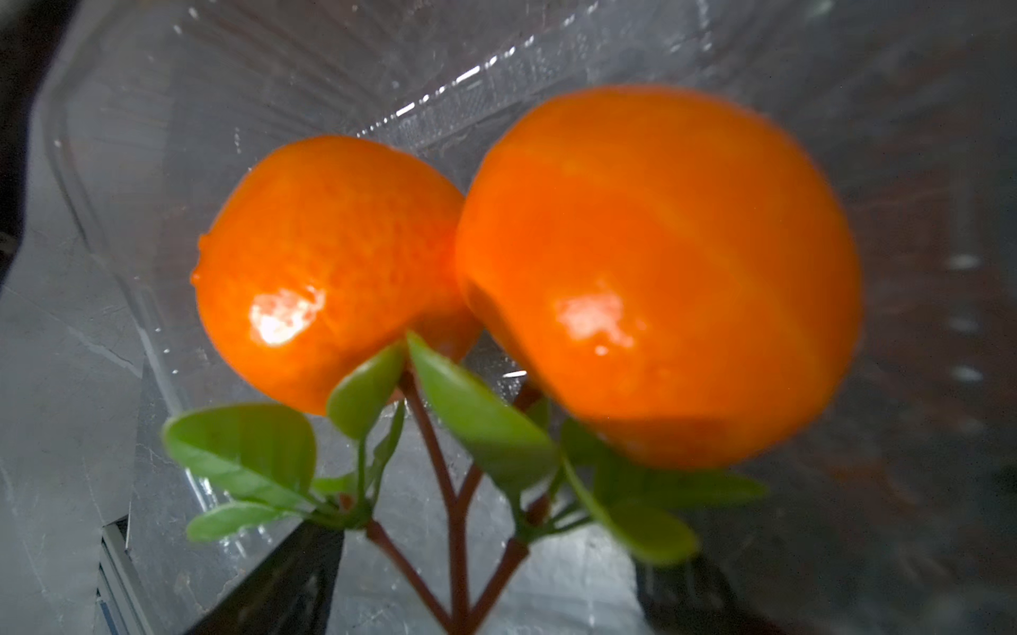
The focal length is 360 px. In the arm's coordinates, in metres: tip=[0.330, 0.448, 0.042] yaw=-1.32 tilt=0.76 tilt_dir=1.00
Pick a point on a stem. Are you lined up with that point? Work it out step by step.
Stem: pixel (517, 550)
Going straight down, the gripper lands at: (535, 488)
Error right in the image ≈ 0.011 m, after correcting for the viewing angle (in raw pixels, the point is left of the landing spot)
Error up in the image ≈ -0.001 m
Image right, in the arm's axes = (cos(yaw), sin(yaw)) = (cos(-1.32), sin(-1.32)) = (0.248, -0.969)
Image up, in the arm's axes = (-sin(yaw), cos(yaw)) = (0.969, 0.248)
Move = error right × image right + error up × image up = 0.011 × (0.248, -0.969) + (-0.001) × (0.969, 0.248) = (0.002, -0.011) m
Target = tip + move = (0.330, 0.448) + (0.002, -0.011) = (0.332, 0.437) m
Length of the move = √(0.002² + (-0.011)²) = 0.011 m
Lined up (within 0.02 m)? 0.011 < 0.02, so yes
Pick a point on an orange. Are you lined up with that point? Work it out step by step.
Orange: pixel (658, 259)
Going straight down, the gripper lands at: (535, 488)
Error right in the image ≈ 0.045 m
Error up in the image ≈ 0.056 m
Image right, in the arm's axes = (cos(yaw), sin(yaw)) = (cos(-1.32), sin(-1.32)) = (0.248, -0.969)
Image up, in the arm's axes = (-sin(yaw), cos(yaw)) = (0.969, 0.248)
Move = error right × image right + error up × image up = 0.045 × (0.248, -0.969) + 0.056 × (0.969, 0.248) = (0.065, -0.030) m
Target = tip + move = (0.330, 0.448) + (0.065, -0.030) = (0.395, 0.418) m
Length of the move = √(0.065² + (-0.030)²) = 0.072 m
Lined up (within 0.02 m)? 0.072 ≥ 0.02, so no
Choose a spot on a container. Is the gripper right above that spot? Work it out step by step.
Container: pixel (877, 545)
Going straight down, the gripper lands at: (535, 488)
Error right in the image ≈ 0.080 m
Error up in the image ≈ 0.005 m, after correcting for the viewing angle (in raw pixels, the point is below the landing spot)
Image right, in the arm's axes = (cos(yaw), sin(yaw)) = (cos(-1.32), sin(-1.32)) = (0.248, -0.969)
Image up, in the arm's axes = (-sin(yaw), cos(yaw)) = (0.969, 0.248)
Move = error right × image right + error up × image up = 0.080 × (0.248, -0.969) + 0.005 × (0.969, 0.248) = (0.025, -0.076) m
Target = tip + move = (0.330, 0.448) + (0.025, -0.076) = (0.355, 0.372) m
Length of the move = √(0.025² + (-0.076)²) = 0.080 m
Lined up (within 0.02 m)? 0.080 ≥ 0.02, so no
